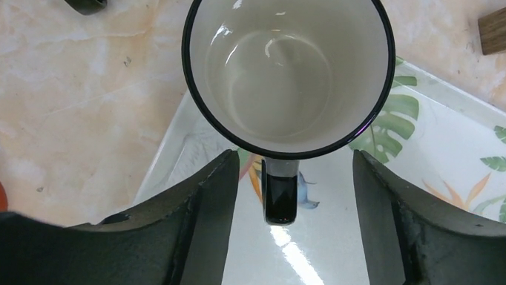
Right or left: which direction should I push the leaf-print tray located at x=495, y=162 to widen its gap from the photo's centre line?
right

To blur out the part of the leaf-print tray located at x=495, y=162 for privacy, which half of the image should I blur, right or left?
right

